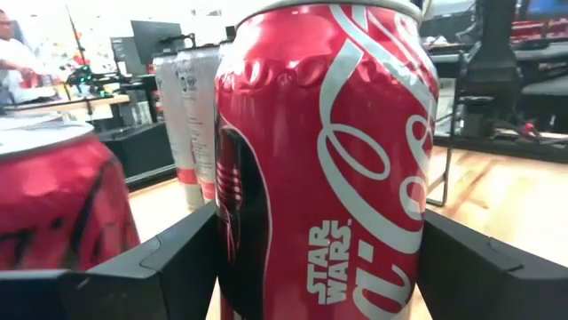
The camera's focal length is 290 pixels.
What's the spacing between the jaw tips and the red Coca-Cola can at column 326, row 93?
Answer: Roughly 5.4 cm.
